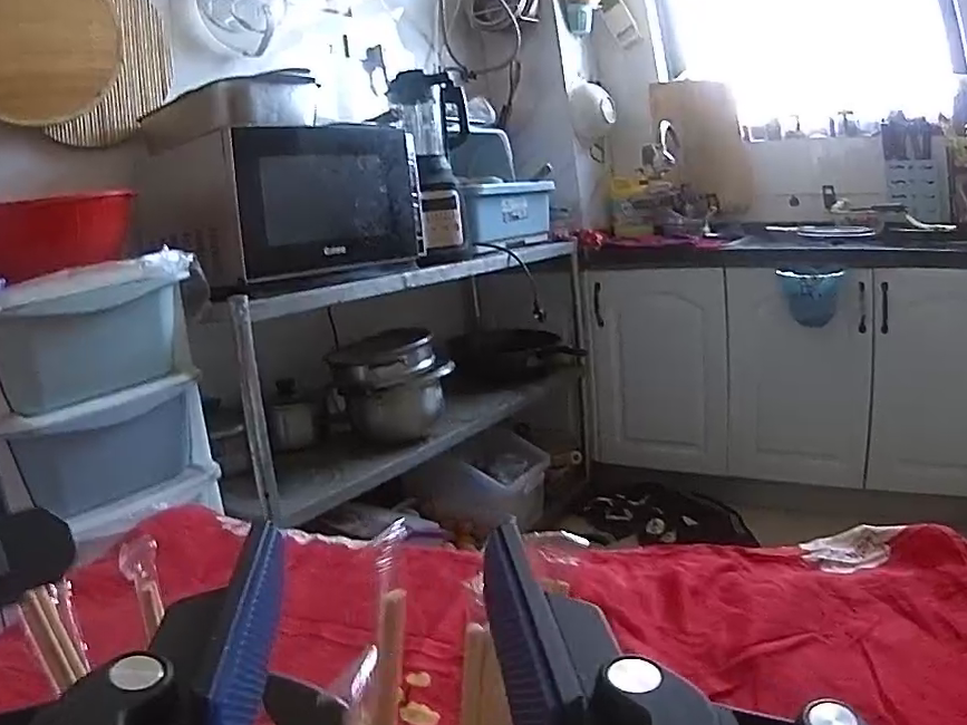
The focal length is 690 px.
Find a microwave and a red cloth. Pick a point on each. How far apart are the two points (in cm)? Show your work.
Microwave: pixel (268, 203), depth ≈ 107.4 cm
Red cloth: pixel (925, 641), depth ≈ 31.4 cm
Difference in the image plane ≈ 70.1 cm
Depth difference = 107.4 - 31.4 = 76.0 cm
Straight-line distance = sqrt(difference in the image plane^2 + depth difference^2) = sqrt(70.1^2 + 76.0^2) = 103.4 cm
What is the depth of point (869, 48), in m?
1.64
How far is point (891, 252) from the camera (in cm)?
130.2
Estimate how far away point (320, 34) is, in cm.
161.6
